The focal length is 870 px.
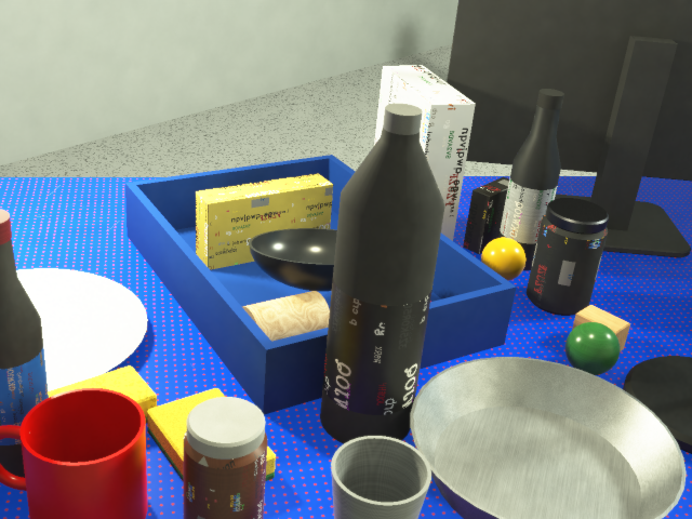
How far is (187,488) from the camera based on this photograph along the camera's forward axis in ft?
2.128

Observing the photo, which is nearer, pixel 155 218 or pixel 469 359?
pixel 469 359

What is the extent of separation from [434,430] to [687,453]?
0.812 feet

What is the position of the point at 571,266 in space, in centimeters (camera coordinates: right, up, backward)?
(26.0, -0.8, -100.3)

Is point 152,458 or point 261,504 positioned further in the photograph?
point 152,458

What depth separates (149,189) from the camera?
1097mm

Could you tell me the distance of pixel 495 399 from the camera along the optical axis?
2.837ft

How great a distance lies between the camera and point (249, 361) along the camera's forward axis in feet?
2.736

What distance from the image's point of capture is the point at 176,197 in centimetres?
112.2

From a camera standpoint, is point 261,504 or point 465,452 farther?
point 465,452

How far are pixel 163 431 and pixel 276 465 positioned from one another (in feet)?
0.337

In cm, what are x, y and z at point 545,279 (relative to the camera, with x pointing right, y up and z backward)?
(23.5, -2.4, -102.4)

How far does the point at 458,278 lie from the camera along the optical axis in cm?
100.7

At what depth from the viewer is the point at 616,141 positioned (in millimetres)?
1184

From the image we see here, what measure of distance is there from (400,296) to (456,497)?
0.169 metres

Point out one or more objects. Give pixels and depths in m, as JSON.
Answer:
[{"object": "ball", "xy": [593, 348], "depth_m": 0.902}, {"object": "box", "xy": [486, 214], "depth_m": 1.135}, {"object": "monitor", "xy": [604, 103], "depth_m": 1.186}, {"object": "bottle", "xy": [382, 284], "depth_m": 0.715}]

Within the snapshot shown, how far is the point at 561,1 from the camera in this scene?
3.686 ft

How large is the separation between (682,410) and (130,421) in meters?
0.535
